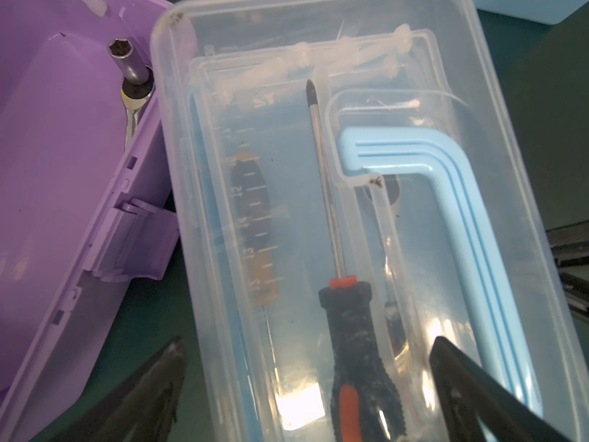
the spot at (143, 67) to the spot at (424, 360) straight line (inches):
11.0
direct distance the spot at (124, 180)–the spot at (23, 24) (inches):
7.1
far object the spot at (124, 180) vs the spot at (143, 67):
spot at (143, 67)
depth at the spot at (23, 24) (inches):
7.9
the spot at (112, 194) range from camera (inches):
5.5
